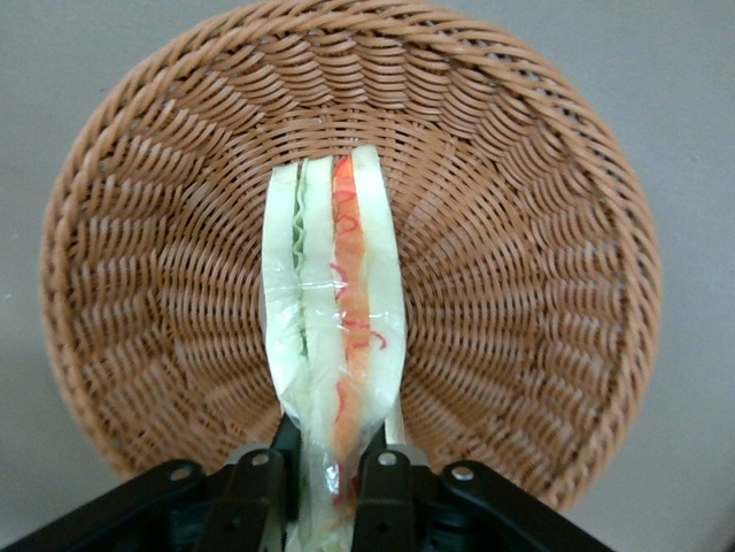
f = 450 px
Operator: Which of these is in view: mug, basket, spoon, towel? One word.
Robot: Basket
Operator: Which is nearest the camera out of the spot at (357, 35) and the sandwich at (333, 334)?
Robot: The sandwich at (333, 334).
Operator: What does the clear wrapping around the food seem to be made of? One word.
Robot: Plastic
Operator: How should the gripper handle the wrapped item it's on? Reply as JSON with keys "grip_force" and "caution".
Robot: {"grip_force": "light", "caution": "soft and easily squashed, so avoid squeezing hard or tearing the clear wrap"}
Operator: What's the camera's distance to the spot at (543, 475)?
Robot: 230 millimetres.
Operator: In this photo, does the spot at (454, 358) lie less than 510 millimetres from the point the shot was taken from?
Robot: Yes.
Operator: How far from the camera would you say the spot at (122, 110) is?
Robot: 189 millimetres.
